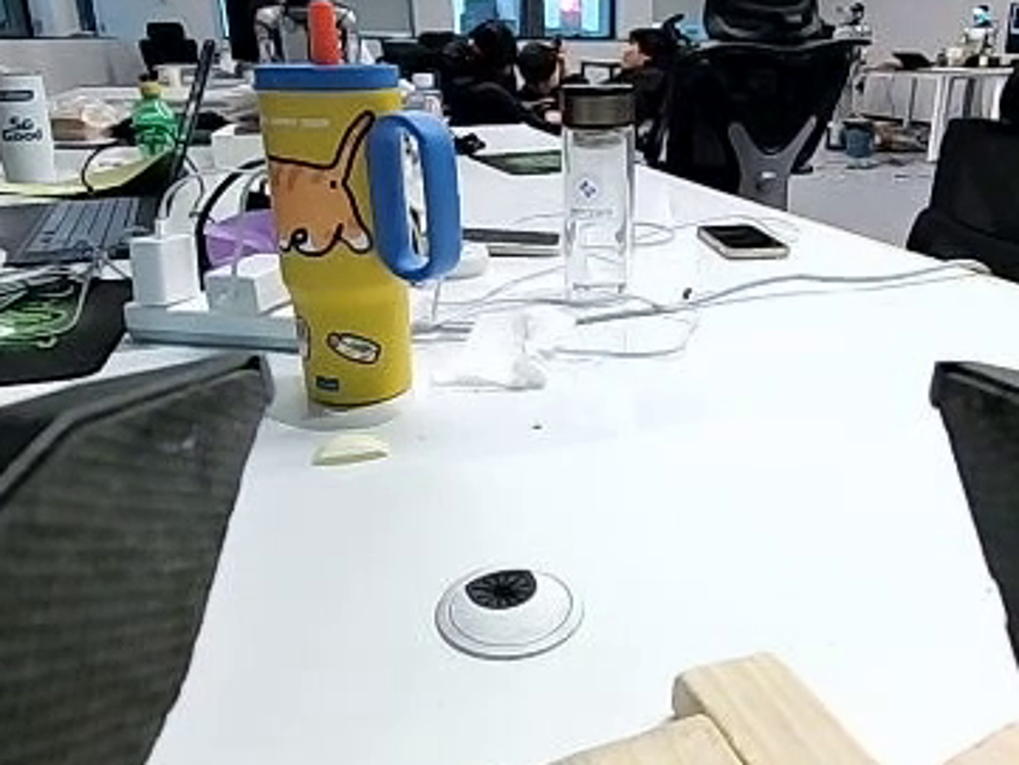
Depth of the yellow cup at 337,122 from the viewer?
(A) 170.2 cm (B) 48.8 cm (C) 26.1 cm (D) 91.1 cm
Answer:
B
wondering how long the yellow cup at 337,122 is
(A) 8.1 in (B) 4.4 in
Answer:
A
